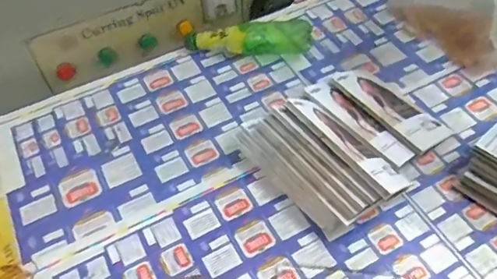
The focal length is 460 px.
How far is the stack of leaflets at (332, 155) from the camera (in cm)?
63.8
